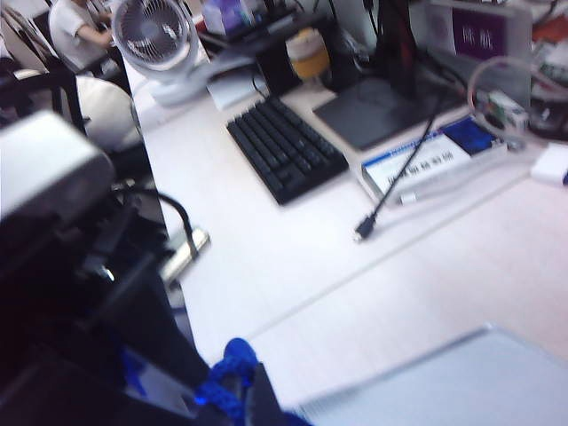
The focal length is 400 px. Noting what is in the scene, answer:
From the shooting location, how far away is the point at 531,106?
0.608 metres

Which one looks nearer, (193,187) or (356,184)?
(356,184)

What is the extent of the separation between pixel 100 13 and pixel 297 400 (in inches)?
117.28

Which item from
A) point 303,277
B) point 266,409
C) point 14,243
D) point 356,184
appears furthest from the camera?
point 356,184

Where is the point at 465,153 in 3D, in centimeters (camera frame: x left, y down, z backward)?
(-25.3, -8.3, -58.2)

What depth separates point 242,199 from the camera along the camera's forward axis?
73.4 centimetres

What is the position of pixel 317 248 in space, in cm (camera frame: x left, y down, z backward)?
(-4.0, 5.2, -57.6)

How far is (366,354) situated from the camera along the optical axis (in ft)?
1.423

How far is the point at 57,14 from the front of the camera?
2497mm

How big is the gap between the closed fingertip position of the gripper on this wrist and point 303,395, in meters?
0.365

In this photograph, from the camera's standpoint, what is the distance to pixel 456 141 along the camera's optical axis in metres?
0.608

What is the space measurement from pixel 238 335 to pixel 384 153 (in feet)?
1.181

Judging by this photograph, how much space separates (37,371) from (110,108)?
6.140 ft

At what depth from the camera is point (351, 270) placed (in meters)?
0.524

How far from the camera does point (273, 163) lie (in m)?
0.725

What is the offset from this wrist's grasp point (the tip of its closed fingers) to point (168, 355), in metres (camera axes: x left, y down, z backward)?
(0.037, 0.017, -0.057)

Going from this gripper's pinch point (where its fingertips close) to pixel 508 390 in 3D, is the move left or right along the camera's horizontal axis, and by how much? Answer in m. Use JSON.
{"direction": "right", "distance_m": 0.205}

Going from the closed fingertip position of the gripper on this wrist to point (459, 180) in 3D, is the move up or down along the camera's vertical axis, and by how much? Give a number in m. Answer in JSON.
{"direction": "up", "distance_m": 0.081}

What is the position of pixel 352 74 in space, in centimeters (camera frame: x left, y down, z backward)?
(-14.7, -31.7, -93.7)

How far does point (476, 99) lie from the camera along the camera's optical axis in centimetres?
68.1

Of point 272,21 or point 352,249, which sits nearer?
point 352,249

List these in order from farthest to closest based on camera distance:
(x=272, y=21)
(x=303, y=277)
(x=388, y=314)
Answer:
(x=272, y=21) > (x=303, y=277) > (x=388, y=314)

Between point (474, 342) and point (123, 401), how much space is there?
365 millimetres

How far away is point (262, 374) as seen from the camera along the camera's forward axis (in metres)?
0.090

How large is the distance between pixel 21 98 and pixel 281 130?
2.813 feet

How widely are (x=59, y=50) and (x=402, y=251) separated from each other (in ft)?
9.403

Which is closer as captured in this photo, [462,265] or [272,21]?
[462,265]
